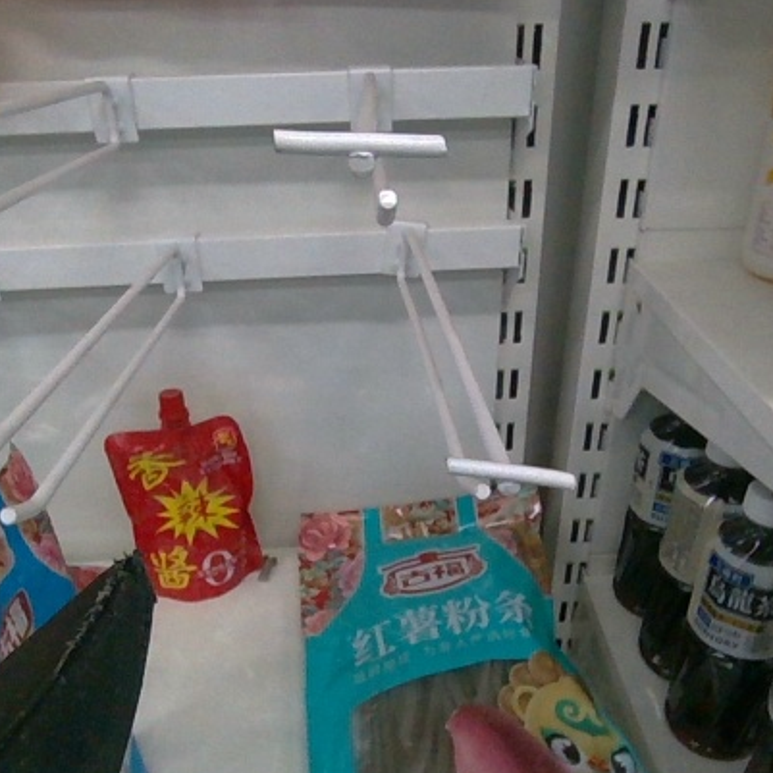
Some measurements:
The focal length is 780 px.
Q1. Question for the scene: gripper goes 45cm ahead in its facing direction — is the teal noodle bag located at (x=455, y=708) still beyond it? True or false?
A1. false

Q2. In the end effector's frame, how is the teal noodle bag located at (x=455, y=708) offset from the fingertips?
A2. 2.8cm right; 30.7cm down; 22.7cm forward

